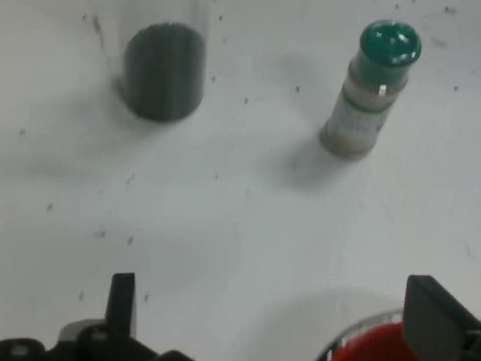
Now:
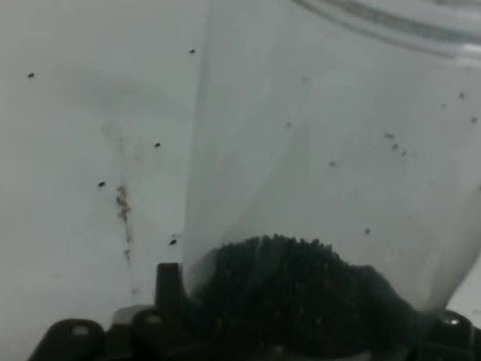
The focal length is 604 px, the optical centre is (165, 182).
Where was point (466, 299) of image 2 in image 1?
[267, 39]
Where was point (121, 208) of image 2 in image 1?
[95, 27]
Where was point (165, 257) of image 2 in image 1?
[120, 46]
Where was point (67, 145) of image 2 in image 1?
[62, 2]
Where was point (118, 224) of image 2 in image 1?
[95, 35]
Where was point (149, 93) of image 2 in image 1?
out of view
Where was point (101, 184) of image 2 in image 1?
[83, 18]
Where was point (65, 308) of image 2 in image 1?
[78, 74]
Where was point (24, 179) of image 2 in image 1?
[44, 22]
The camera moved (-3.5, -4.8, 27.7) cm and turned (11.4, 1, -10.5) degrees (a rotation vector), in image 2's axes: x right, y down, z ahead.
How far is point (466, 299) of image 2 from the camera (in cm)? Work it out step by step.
Match in image 1: (267, 39)
Lens distortion: small
Without the rotation = (267, 39) rotated by (-11.4, -1, 10.5) degrees = (267, 181)
Disparity in x = 267 - 466 = -199 px
Pixels from centre = 267 - 165 = 102 px
Depth = (focal length × move right - pixels from centre × move ahead) / disparity = (604 × (-3.5) - 102 × 27.7) / (-199) = (-2114 - 2825.4) / (-199) = -4939.4 / (-199) = 24.8 cm
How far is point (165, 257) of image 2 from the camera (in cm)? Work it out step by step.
Match in image 1: (120, 46)
Lens distortion: small
Without the rotation = (120, 46) rotated by (-11.4, -1, 10.5) degrees = (125, 161)
Disparity in y = 161 - 257 = -96 px
Pixels from centre = 161 - 182 = -21 px
Depth = (focal length × move down - pixels from centre × move ahead) / disparity = (604 × (-4.8) - (-21) × 27.7) / (-96) = (-2899.2 - (-581.7)) / (-96) = -2317.5 / (-96) = 24.1 cm
